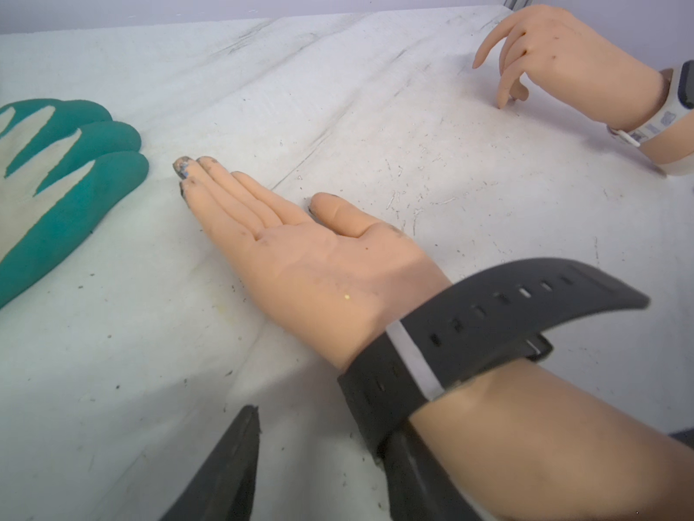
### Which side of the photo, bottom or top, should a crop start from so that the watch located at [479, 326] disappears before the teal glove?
bottom

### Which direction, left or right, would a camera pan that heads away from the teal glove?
right

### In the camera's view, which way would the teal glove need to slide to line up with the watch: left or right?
right

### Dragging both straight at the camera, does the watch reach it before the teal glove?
yes

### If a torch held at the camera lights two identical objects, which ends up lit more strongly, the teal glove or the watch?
the watch

